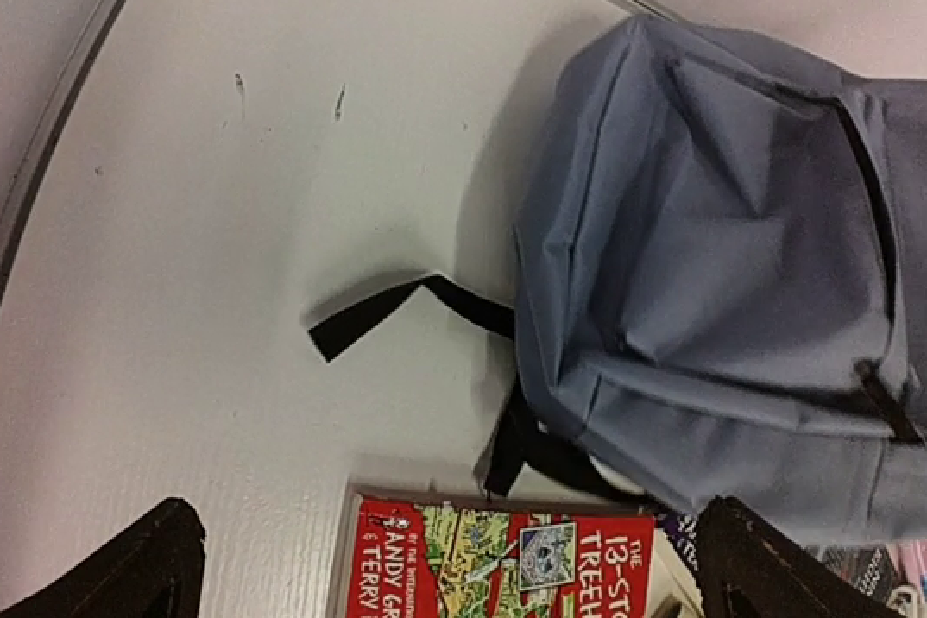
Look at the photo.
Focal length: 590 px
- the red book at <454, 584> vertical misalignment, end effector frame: 20.4 centimeters down
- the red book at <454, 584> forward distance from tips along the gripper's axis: 11.1 centimeters
